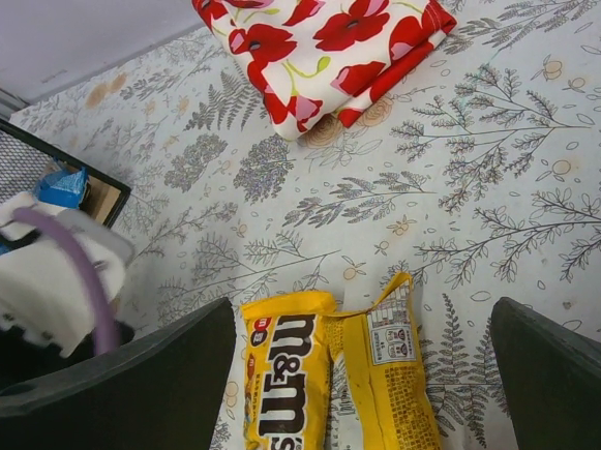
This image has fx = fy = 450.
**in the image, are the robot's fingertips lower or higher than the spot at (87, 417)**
higher

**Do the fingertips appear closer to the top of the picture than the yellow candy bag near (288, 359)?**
yes

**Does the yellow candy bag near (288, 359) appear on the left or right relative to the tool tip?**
left

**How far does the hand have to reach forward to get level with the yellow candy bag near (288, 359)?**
32 mm

